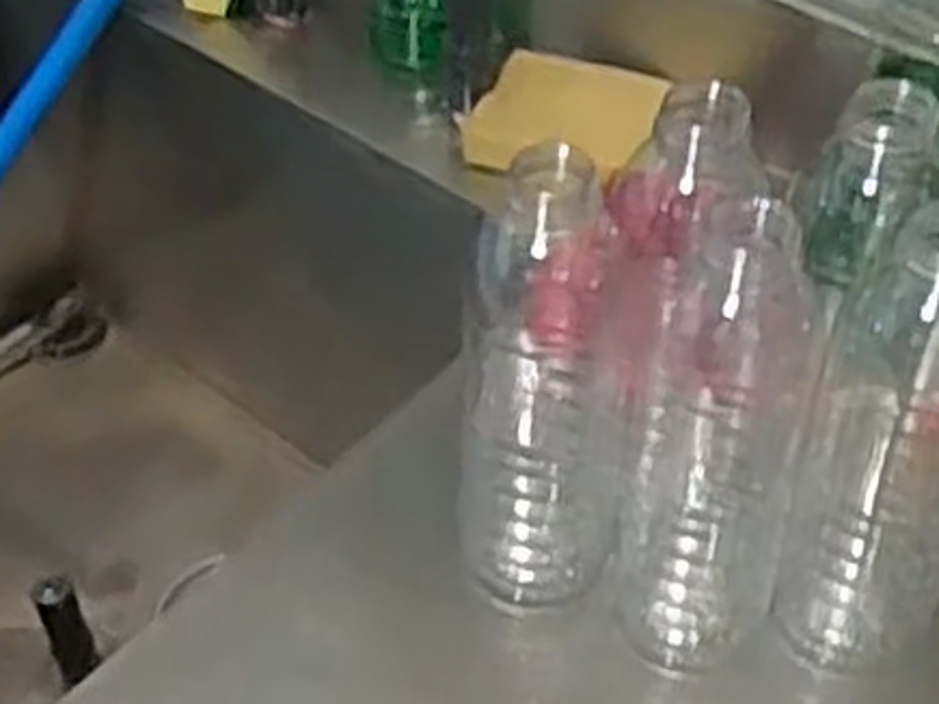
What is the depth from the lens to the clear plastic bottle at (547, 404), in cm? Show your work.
Edges: (544, 142), (535, 608)
Real size across the line of sight ≈ 17.6 cm
Apparent size = √((544 - 535)² + (608 - 142)²) = 466 px
Focal length ≈ 1460 px
Depth = focal length × real size / apparent size = 1460 × 17.6 / 466 = 55.1 cm
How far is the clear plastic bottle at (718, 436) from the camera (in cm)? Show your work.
Edges: (764, 198), (672, 673)
Real size across the line of sight ≈ 17.8 cm
Apparent size = √((764 - 672)² + (673 - 198)²) = 484 px
Depth = focal length × real size / apparent size = 1460 × 17.8 / 484 = 53.7 cm
